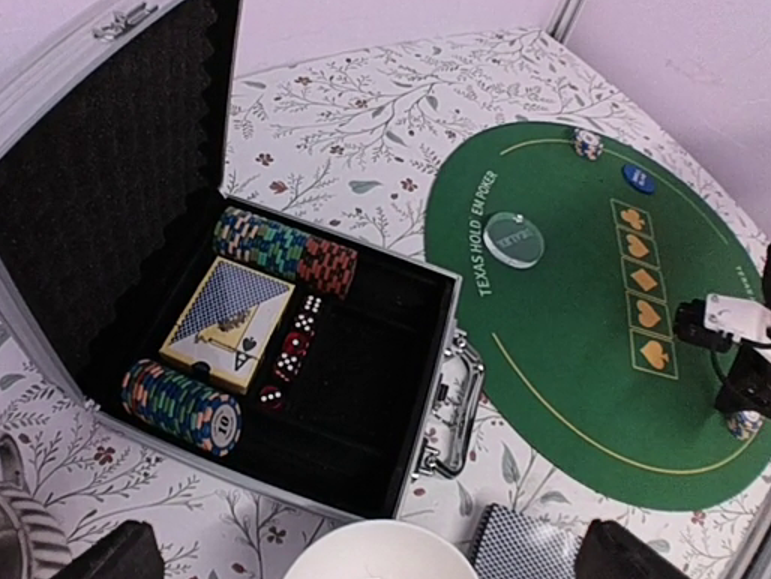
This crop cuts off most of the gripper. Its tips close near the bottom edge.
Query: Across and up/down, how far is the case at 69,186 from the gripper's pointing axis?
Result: Left by 13.4 centimeters / up by 4.6 centimeters.
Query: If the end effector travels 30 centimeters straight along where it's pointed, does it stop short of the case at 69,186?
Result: Nope.
